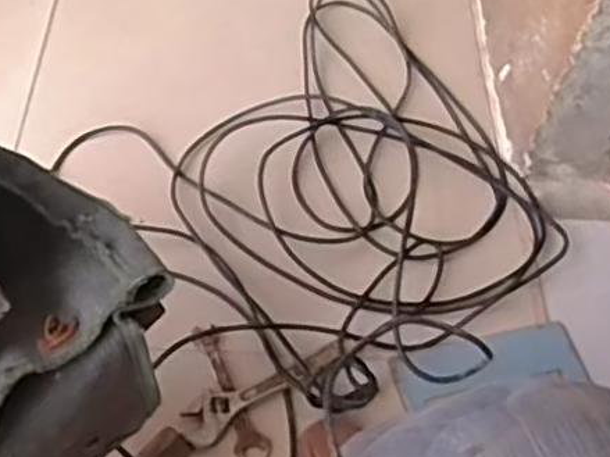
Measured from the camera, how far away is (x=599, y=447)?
0.33 metres

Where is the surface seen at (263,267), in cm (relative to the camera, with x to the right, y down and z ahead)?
(-4.6, 4.1, 91.6)

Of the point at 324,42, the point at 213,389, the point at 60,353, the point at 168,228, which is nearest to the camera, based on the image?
the point at 60,353

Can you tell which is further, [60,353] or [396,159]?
[396,159]

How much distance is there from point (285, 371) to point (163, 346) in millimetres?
131

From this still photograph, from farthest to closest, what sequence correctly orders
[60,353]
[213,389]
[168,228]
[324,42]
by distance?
1. [324,42]
2. [168,228]
3. [213,389]
4. [60,353]

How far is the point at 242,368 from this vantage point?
87.5 cm

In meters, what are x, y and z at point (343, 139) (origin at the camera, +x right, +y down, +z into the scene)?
(0.046, -0.109, 1.031)

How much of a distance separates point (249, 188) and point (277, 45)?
30.1 cm

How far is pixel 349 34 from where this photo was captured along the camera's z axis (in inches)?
43.49

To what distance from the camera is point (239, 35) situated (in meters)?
1.17

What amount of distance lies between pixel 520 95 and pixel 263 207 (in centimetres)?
33.4

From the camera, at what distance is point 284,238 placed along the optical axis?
93.6 cm

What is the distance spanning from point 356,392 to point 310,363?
0.06m

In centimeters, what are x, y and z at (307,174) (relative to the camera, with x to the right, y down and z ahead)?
(0.2, -6.6, 100.7)

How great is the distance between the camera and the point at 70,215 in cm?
59.3

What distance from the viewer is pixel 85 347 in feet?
1.76

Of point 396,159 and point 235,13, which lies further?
point 235,13

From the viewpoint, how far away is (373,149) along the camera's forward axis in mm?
1027

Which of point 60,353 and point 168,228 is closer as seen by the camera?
point 60,353

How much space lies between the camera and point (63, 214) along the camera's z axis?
59.2 centimetres

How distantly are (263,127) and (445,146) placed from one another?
22.5 centimetres

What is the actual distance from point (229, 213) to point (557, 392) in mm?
626
